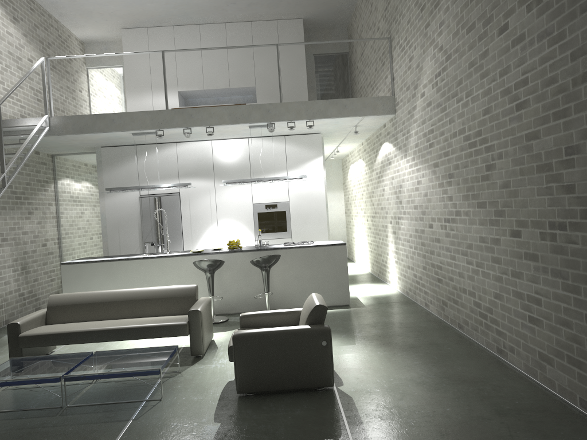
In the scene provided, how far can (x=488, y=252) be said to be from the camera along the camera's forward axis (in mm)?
4958

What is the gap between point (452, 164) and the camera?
5.82 meters

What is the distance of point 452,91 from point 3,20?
7.67 metres

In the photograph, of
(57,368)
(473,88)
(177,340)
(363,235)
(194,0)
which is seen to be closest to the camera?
(57,368)

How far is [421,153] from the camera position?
276 inches

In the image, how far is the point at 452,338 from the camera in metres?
5.65

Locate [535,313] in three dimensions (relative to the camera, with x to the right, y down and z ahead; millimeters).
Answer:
(1956, 752, 4105)

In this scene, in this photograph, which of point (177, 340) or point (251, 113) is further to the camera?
point (251, 113)

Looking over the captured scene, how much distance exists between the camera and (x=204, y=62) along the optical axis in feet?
38.7

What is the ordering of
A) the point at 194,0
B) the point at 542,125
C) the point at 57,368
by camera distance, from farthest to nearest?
the point at 194,0
the point at 57,368
the point at 542,125

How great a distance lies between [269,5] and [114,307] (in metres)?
7.67

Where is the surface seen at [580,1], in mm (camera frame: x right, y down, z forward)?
(1834, -1395, 3244)

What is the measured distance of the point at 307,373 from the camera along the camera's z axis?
4253mm

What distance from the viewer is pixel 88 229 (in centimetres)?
1030

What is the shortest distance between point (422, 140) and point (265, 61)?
6044 millimetres

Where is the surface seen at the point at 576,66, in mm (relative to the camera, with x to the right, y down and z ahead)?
(1857, -1009, 3331)

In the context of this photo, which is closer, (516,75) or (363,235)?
(516,75)

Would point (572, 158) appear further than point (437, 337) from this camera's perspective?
No

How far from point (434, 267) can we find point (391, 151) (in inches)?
107

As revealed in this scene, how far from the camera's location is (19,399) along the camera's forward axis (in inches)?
181

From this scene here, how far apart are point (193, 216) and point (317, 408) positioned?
6342mm

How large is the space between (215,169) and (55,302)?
4.32m

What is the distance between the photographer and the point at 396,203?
8.69 m
